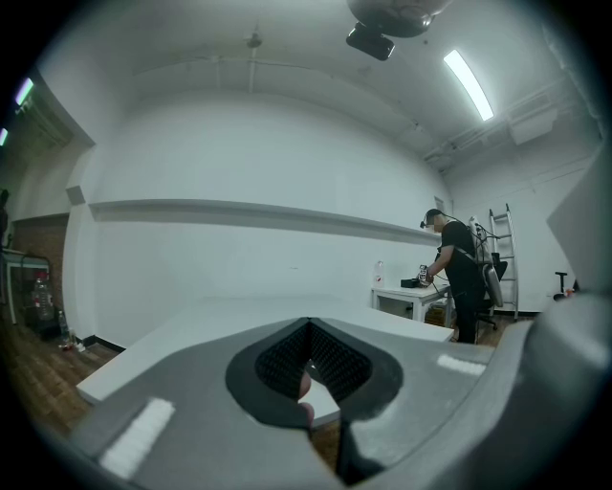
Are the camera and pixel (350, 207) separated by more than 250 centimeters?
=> nope
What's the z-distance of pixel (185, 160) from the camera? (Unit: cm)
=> It's about 88.9 centimeters away.
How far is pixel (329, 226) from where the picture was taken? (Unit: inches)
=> It's 53.5 inches away.
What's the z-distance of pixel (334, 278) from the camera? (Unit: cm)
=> Close to 130.8 centimeters.
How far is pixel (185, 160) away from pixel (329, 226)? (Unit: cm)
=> ~142.6 centimeters
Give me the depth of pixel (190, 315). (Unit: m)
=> 0.523 meters from the camera.
